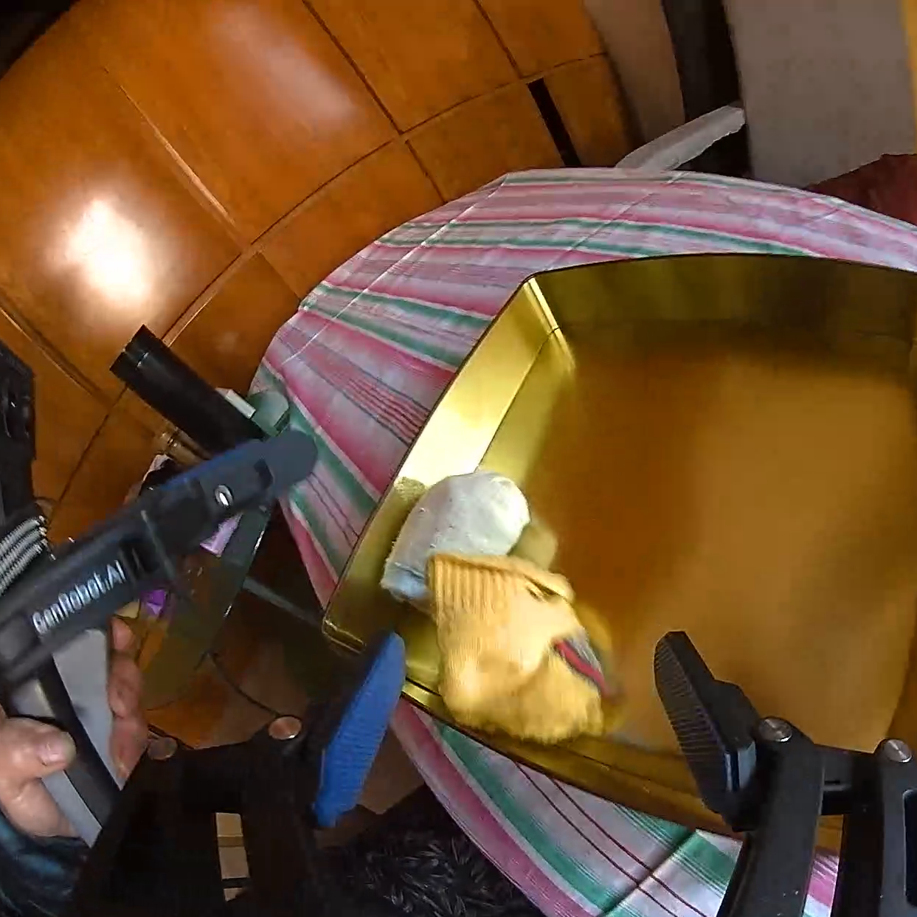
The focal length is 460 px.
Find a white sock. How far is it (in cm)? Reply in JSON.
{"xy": [468, 528], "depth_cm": 20.8}
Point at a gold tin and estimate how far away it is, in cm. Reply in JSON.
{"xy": [752, 473], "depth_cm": 20.7}
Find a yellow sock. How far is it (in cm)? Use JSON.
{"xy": [524, 650], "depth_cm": 15.5}
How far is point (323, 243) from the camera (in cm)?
70.2
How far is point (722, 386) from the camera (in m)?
0.240
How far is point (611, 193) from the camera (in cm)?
44.2
